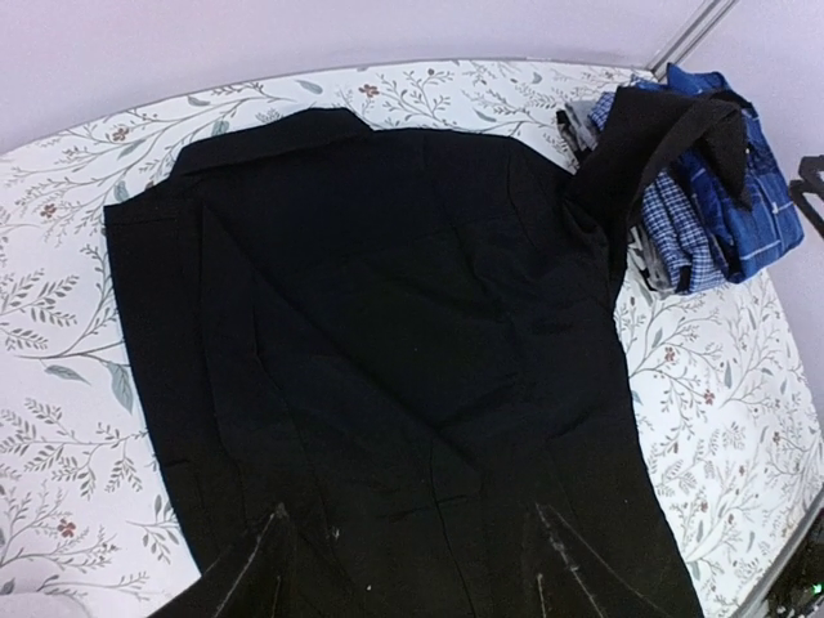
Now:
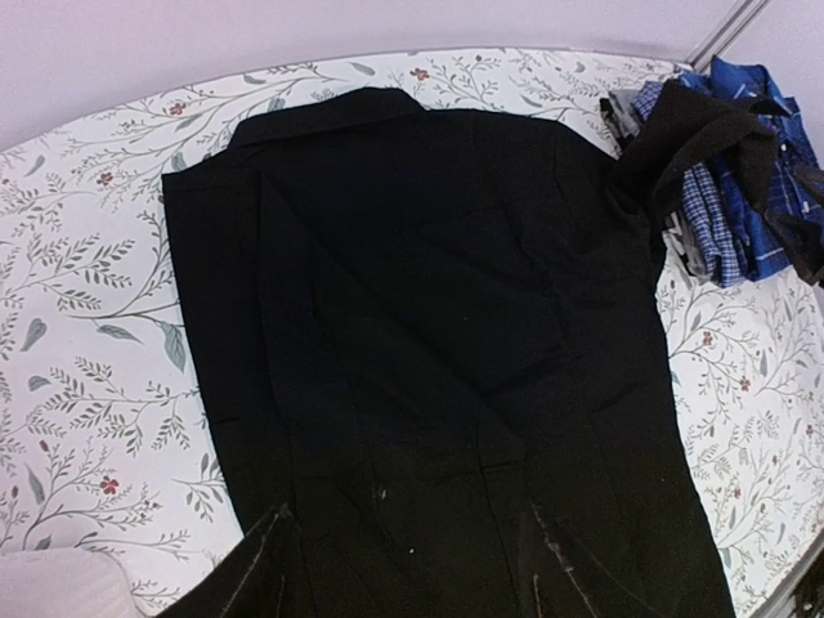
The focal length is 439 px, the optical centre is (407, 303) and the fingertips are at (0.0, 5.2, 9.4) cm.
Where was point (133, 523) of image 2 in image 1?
[92, 565]
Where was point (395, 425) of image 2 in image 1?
[346, 463]
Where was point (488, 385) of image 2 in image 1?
[440, 417]
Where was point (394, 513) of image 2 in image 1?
[349, 551]
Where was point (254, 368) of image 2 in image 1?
[200, 409]
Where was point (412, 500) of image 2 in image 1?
[367, 537]
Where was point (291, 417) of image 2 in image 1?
[240, 459]
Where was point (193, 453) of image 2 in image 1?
[146, 495]
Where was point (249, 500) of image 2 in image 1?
[204, 541]
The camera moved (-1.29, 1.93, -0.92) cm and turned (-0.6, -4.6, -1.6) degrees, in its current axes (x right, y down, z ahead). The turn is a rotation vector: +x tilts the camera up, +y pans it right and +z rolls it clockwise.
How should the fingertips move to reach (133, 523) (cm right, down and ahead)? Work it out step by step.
In image 1: (92, 565)
Lens distortion: too large to triangulate
Depth ≈ 23.6 cm
Right of the camera ≈ -19.0 cm
Down from the camera ≈ 15.2 cm
From the fingertips = (right, down, depth) − fingertips = (-19.0, 15.2, 23.6) − (0.0, 5.2, 9.4) = (-19.0, 10.0, 14.2) cm
Between the fingers? no
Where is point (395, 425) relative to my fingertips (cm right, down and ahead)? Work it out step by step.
In image 1: (346, 463)
Lens distortion: too large to triangulate
Depth ≈ 28.1 cm
Right of the camera ≈ -0.8 cm
Down from the camera ≈ 8.0 cm
From the fingertips = (right, down, depth) − fingertips = (-0.8, 8.0, 28.1) − (0.0, 5.2, 9.4) = (-0.8, 2.8, 18.7) cm
Between the fingers? no
